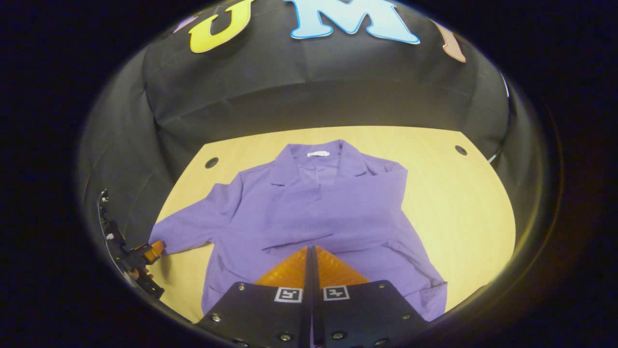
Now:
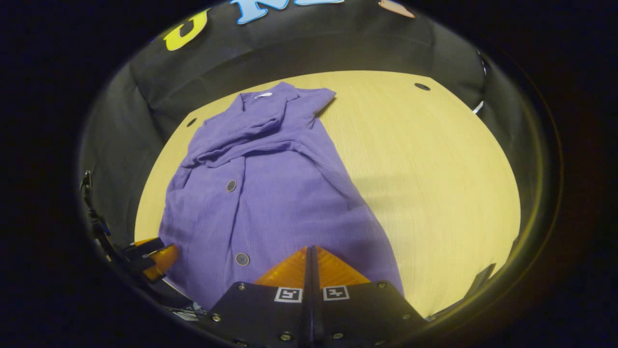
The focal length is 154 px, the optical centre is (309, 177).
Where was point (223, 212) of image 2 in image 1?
hidden
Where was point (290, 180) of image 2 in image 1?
hidden
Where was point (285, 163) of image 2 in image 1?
hidden
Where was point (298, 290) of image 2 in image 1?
on the gripper
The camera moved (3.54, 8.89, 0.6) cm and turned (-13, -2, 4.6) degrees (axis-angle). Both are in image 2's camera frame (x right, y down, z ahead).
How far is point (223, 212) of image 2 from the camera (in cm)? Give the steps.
Same point in image 1: hidden, so can't triangulate
Depth ≈ 19.0 cm
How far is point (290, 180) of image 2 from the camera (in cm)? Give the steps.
Same point in image 1: hidden, so can't triangulate
Depth ≈ 20.6 cm
